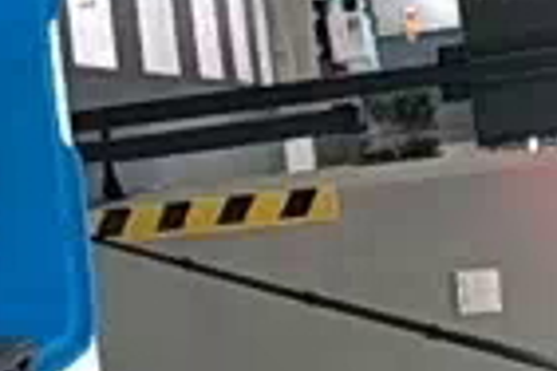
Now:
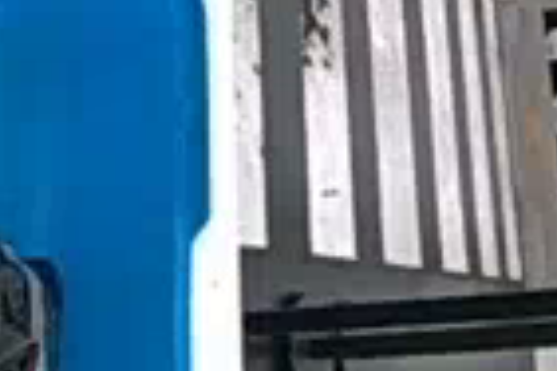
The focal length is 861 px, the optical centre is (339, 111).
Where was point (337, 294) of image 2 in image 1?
[103, 98]
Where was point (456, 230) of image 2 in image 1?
[210, 39]
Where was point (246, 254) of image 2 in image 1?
hidden
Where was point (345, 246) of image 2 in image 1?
[105, 56]
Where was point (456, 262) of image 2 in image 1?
[212, 69]
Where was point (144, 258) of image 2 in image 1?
[17, 37]
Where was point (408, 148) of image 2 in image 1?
out of view
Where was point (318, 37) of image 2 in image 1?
out of view
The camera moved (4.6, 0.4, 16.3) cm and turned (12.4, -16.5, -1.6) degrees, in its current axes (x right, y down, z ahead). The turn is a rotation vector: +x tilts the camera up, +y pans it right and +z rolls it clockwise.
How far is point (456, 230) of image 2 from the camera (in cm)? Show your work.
Same point in image 1: (210, 39)
Lens distortion: small
With the camera's turn undone = (210, 39) rotated by (-12.4, 16.5, 1.6) degrees = (460, 227)
Parallax in x = 460 - 456 = 4 px, too small to triangulate
Depth ≈ 462.4 cm
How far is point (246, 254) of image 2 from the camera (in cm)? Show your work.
Same point in image 1: hidden, so can't triangulate
Depth ≈ 227.2 cm
